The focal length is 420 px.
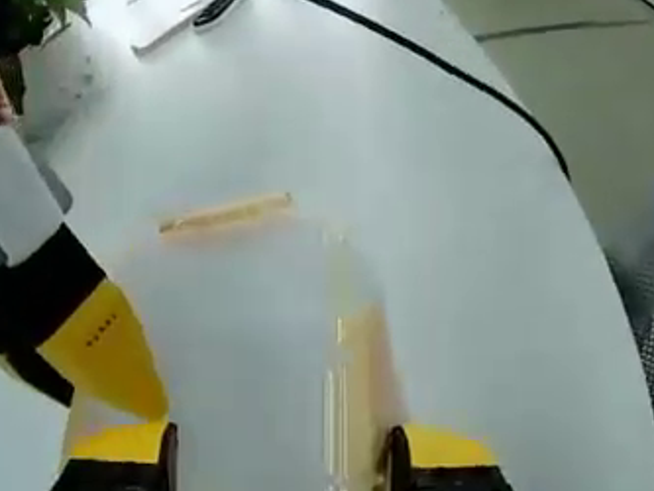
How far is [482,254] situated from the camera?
21.4cm

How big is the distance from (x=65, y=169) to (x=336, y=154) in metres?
0.33

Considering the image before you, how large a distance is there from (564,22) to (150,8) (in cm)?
191.7

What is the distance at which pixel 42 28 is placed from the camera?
1.400ft

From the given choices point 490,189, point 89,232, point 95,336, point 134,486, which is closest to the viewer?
point 134,486

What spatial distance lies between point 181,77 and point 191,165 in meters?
0.19

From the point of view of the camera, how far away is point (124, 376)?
106 mm

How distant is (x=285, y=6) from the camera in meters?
0.49

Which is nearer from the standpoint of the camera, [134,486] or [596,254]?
[134,486]

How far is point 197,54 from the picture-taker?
47.4 cm

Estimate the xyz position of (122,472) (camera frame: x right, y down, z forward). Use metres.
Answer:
(-0.044, 0.051, 0.074)

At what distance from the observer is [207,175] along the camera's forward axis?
317 millimetres

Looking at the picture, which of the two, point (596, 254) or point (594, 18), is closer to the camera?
point (596, 254)

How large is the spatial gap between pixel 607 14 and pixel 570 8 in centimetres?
22.3

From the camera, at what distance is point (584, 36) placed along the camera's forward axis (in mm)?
1525

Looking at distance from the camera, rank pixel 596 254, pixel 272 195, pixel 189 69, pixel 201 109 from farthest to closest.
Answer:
pixel 189 69, pixel 201 109, pixel 272 195, pixel 596 254

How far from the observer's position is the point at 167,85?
444 mm

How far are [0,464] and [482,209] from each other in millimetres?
380

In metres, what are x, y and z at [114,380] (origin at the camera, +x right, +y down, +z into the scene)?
(-0.060, 0.039, 0.104)

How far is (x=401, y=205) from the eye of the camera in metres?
0.25

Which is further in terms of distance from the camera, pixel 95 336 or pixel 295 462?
pixel 295 462

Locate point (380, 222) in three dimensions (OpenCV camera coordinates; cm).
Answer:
(3.1, -1.3, 24.5)

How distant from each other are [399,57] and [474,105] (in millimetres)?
98
